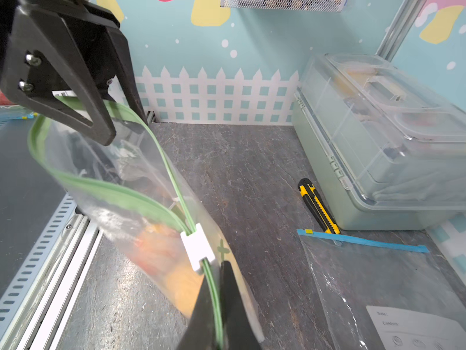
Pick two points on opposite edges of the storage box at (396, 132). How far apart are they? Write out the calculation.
True span ≈ 33.9 cm
Edge pixels: (396, 69), (396, 229)
Span in pixels = 229 - 69 = 160 px
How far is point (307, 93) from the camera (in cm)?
56.1
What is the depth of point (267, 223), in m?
0.441
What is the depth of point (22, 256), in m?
0.380
